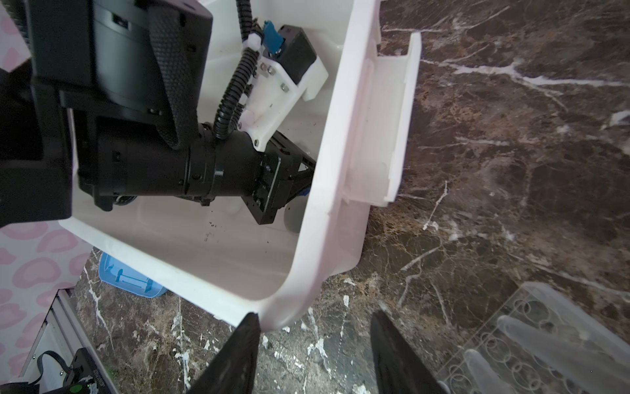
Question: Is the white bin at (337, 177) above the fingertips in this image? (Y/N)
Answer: Y

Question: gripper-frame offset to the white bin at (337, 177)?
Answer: right 0.013 metres; up 0.050 metres; forward 0.032 metres

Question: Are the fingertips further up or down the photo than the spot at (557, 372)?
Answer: up

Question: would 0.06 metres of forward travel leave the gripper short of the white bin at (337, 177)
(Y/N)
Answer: N

